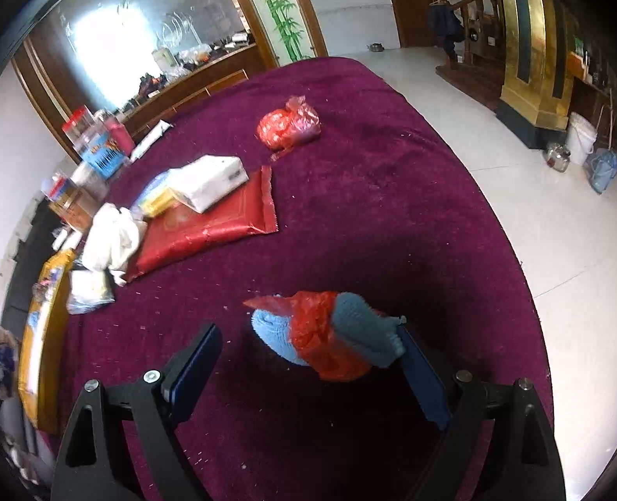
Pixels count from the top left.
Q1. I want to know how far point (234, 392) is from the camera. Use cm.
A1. Around 12 centimeters

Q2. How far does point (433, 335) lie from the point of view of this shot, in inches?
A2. Around 4 inches

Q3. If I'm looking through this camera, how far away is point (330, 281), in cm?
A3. Around 14 centimeters

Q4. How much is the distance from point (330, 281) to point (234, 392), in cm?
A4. Around 9 centimeters

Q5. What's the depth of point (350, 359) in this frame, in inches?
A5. Around 4 inches

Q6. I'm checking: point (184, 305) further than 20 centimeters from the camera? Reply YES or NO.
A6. NO

